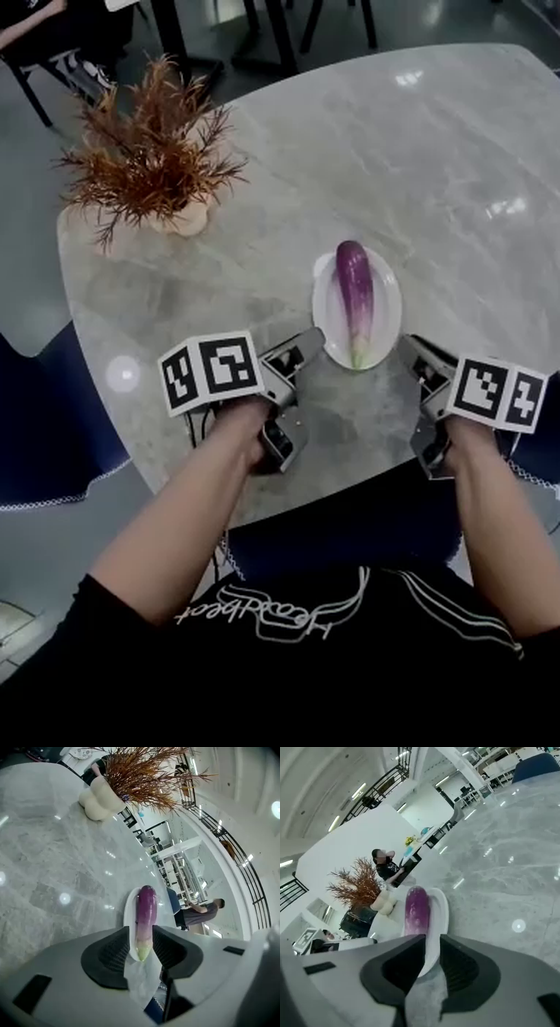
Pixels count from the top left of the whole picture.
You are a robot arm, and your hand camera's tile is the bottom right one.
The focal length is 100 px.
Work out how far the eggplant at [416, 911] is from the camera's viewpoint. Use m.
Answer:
Around 0.182 meters.
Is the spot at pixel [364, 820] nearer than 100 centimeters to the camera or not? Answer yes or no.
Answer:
No.
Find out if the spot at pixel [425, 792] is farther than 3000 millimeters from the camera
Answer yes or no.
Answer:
Yes.
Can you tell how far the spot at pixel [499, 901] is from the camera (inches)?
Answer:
Around 4.3 inches.
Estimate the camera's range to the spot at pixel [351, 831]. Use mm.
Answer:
Around 2539 millimeters.
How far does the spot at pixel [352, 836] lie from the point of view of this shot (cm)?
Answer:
Around 260.3 centimeters.
